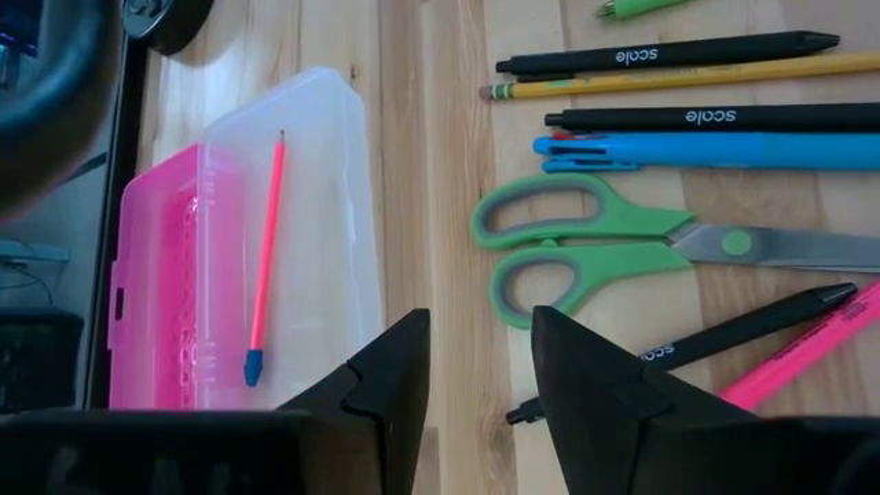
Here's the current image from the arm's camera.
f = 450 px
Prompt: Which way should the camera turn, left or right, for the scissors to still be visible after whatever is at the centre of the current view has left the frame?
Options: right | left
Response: right

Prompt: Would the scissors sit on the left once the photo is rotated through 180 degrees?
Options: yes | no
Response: yes

